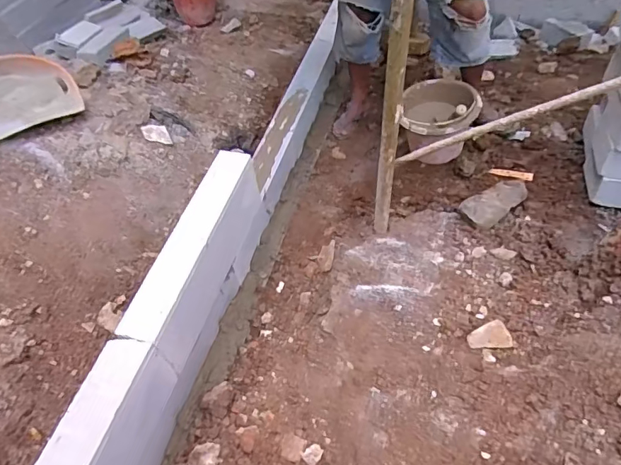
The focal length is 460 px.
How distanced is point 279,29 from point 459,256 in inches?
69.65

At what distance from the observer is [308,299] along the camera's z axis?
1.453m

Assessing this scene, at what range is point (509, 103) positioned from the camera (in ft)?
6.096

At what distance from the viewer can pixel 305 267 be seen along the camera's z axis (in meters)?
1.550

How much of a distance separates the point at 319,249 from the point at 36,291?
0.881m

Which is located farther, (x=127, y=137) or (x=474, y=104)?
(x=127, y=137)

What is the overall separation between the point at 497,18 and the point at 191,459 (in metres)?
2.365

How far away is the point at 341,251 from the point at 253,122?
0.839 m

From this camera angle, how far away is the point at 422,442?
102.2cm

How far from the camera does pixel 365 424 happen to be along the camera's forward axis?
3.727 feet

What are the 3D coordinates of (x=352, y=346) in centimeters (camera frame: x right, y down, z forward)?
(11.5, 31.2, 125.7)

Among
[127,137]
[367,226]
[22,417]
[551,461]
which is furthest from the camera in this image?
[127,137]

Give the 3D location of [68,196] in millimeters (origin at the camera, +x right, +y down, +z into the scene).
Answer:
(-811, -120, 1546)

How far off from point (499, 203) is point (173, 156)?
119.9cm

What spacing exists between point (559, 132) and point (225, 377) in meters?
1.401

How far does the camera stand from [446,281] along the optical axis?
1.288m

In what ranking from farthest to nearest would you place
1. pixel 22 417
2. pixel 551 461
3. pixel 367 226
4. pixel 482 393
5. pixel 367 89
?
pixel 367 89
pixel 367 226
pixel 22 417
pixel 482 393
pixel 551 461

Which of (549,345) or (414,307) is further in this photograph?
(414,307)

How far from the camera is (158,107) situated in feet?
6.257

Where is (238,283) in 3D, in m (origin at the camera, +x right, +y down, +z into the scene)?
(-0.224, 0.159, 1.425)

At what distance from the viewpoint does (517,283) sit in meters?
1.237

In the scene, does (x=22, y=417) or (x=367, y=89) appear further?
(x=367, y=89)

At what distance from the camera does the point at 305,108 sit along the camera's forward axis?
1804 mm
